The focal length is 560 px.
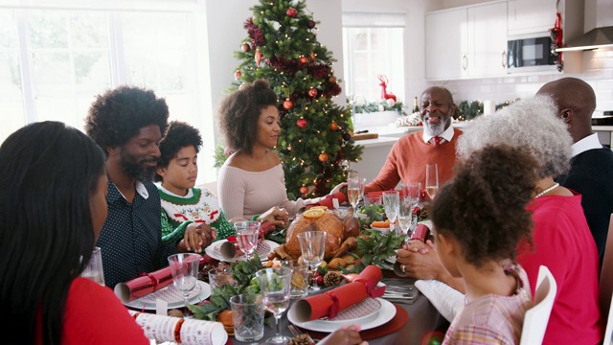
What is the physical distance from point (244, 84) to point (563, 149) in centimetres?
197

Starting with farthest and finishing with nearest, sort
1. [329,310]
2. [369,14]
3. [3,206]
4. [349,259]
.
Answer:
[369,14] → [349,259] → [329,310] → [3,206]

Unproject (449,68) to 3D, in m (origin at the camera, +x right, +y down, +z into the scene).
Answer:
(1.81, -1.32, 7.11)

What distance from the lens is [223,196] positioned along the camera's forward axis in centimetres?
289

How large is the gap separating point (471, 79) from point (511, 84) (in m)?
0.52

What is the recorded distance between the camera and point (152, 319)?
127cm

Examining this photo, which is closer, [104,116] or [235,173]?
[104,116]

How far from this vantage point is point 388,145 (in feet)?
18.1

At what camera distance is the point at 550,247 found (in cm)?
143

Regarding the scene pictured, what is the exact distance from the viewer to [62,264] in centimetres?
95

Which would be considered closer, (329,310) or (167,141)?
(329,310)

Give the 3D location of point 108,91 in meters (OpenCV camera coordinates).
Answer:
(-0.76, -0.31, 2.15)

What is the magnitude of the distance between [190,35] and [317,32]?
1.16 metres

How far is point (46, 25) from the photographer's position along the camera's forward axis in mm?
4453

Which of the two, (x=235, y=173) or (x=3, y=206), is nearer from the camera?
(x=3, y=206)

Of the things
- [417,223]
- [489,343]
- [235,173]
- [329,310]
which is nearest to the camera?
[489,343]

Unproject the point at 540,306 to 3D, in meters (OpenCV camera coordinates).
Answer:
(0.46, 0.26, 1.11)

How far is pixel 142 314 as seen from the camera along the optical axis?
1.30 meters

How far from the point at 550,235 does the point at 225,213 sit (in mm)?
1778

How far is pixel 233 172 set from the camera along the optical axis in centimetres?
289

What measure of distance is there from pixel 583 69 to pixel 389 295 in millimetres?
5412

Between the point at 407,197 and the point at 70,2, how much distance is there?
3372mm

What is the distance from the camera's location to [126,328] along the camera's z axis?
39.4 inches
